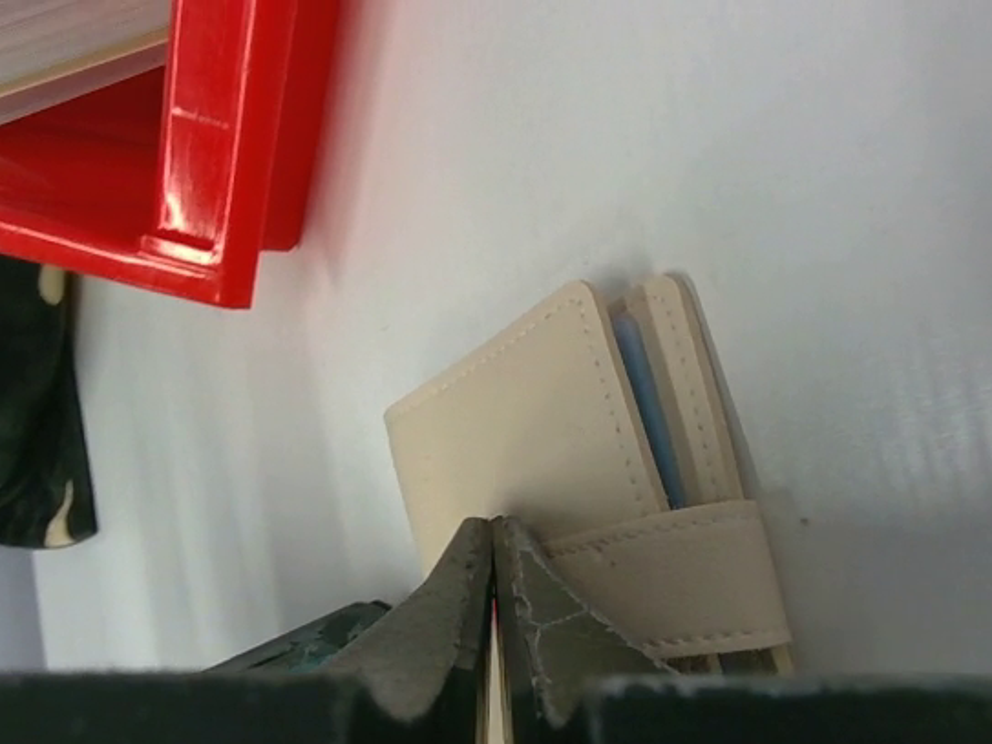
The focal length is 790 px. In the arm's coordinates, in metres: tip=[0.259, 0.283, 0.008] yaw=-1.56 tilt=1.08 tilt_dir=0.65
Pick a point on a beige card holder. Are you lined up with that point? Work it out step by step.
Beige card holder: pixel (516, 437)
Going straight down, the gripper lands at: (524, 525)
Error right in the image ≈ 0.007 m
Error up in the image ≈ 0.018 m
Image right, in the arm's axes = (cos(yaw), sin(yaw)) = (cos(-1.56), sin(-1.56)) = (0.011, -1.000)
Image up, in the arm's axes = (-sin(yaw), cos(yaw)) = (1.000, 0.011)
Move = error right × image right + error up × image up = 0.007 × (0.011, -1.000) + 0.018 × (1.000, 0.011) = (0.018, -0.007) m
Target = tip + move = (0.259, 0.283) + (0.018, -0.007) = (0.277, 0.276) m
Distance to move = √(0.018² + (-0.007)²) = 0.019 m
Lined up (within 0.02 m)? 0.019 < 0.02, so yes
